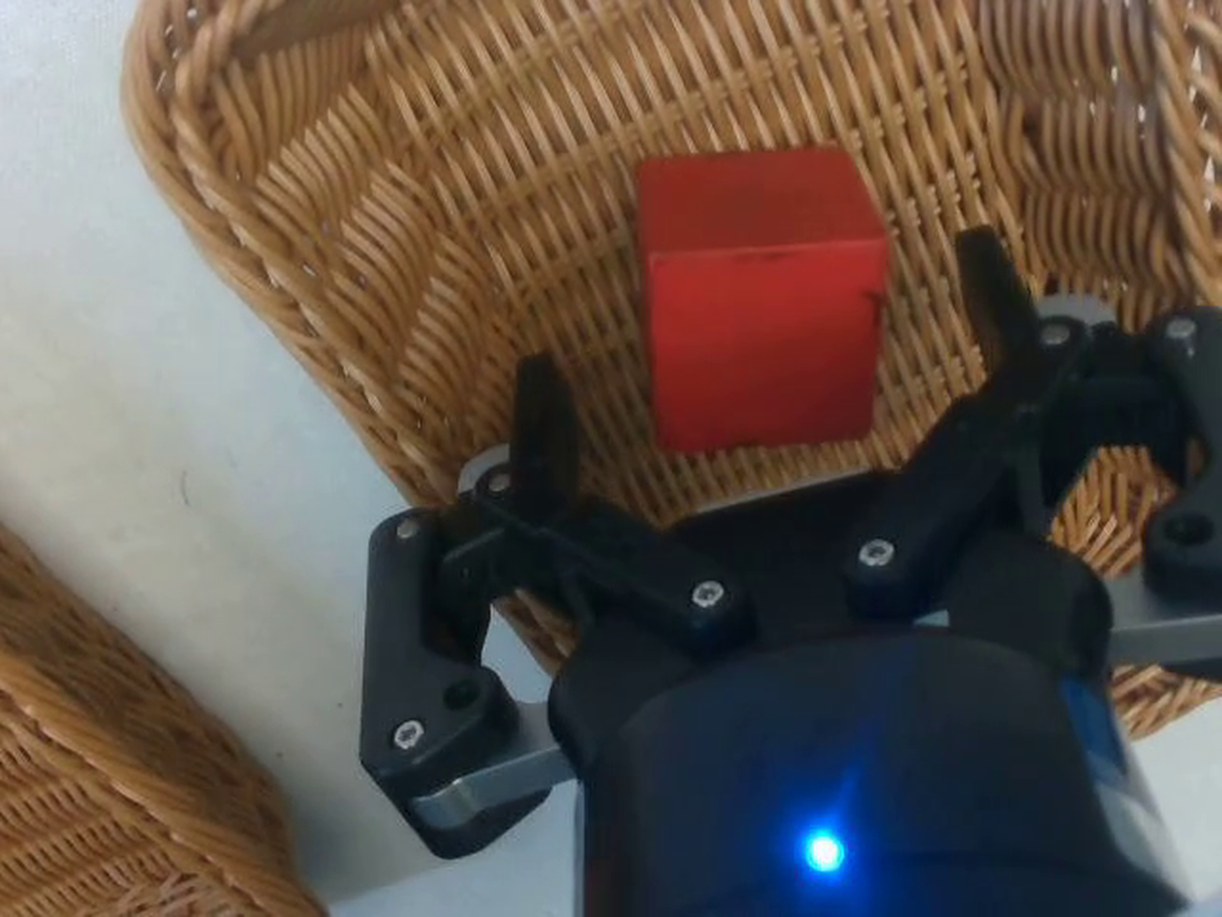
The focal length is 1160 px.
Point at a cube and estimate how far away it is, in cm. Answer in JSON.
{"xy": [760, 298], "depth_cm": 23.6}
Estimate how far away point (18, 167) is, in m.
0.282
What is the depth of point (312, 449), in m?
0.337
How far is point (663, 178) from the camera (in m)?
0.262
